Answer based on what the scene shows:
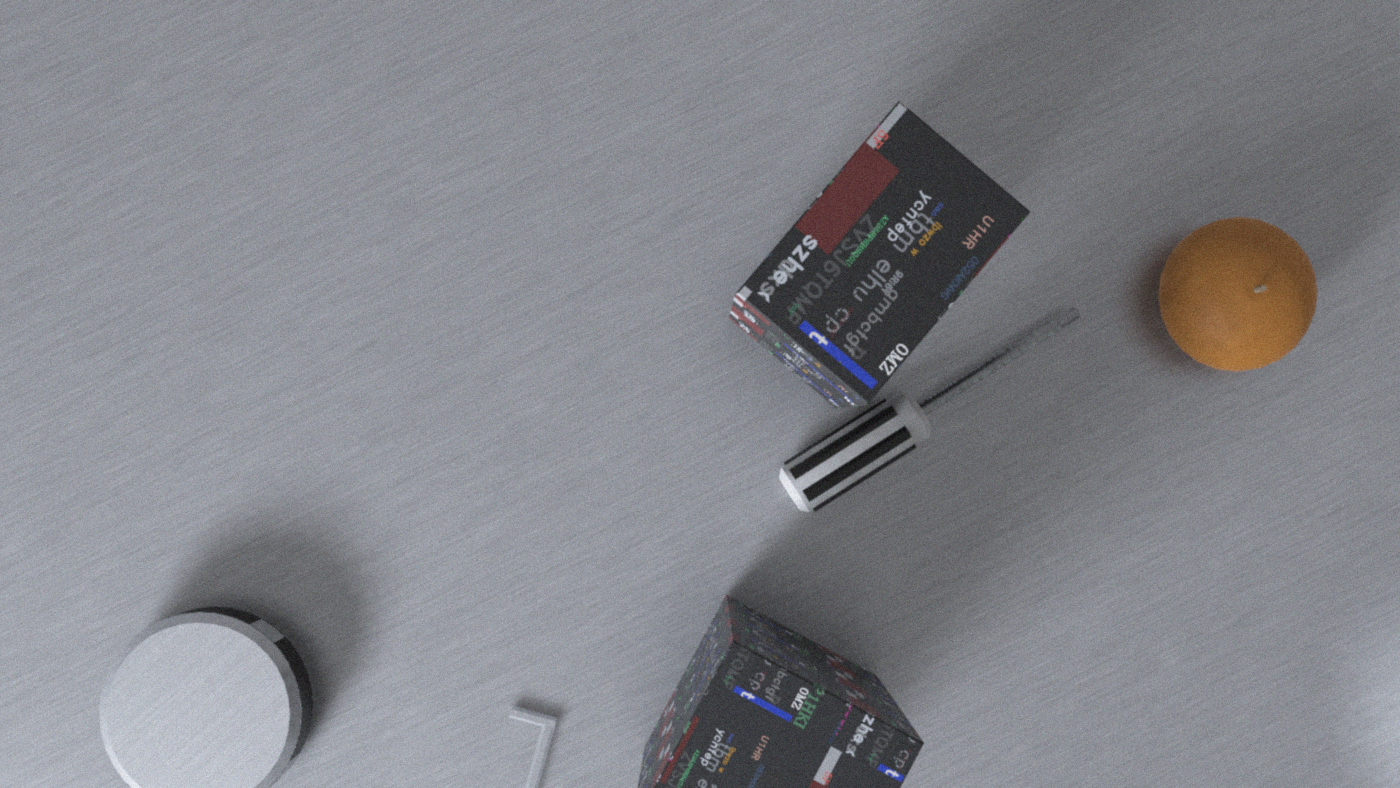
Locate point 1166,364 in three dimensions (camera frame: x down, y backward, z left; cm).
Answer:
(-1.3, -88.8, -20.4)

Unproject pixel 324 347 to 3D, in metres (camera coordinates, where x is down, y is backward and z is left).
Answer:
(-0.020, -0.889, 0.164)

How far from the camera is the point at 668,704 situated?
0.87 metres

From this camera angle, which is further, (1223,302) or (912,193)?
(1223,302)

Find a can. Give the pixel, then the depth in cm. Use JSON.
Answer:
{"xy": [206, 703], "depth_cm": 85.1}

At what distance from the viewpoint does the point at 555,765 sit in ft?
2.91

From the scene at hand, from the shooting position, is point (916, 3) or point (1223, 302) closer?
point (1223, 302)

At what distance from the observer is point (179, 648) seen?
85.2cm

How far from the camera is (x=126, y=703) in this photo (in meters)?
0.85

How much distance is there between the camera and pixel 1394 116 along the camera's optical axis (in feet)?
2.92

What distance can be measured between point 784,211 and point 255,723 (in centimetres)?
31.4

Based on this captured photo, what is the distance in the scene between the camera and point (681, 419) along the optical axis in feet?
2.91

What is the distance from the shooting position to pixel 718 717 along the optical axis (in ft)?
2.29

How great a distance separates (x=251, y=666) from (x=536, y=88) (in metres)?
0.28

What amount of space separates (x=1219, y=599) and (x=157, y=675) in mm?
456

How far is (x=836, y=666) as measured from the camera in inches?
32.25

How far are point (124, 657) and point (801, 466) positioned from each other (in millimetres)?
296

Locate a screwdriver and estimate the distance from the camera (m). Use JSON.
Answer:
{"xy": [886, 432], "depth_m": 0.864}

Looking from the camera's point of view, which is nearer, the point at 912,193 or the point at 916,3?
the point at 912,193
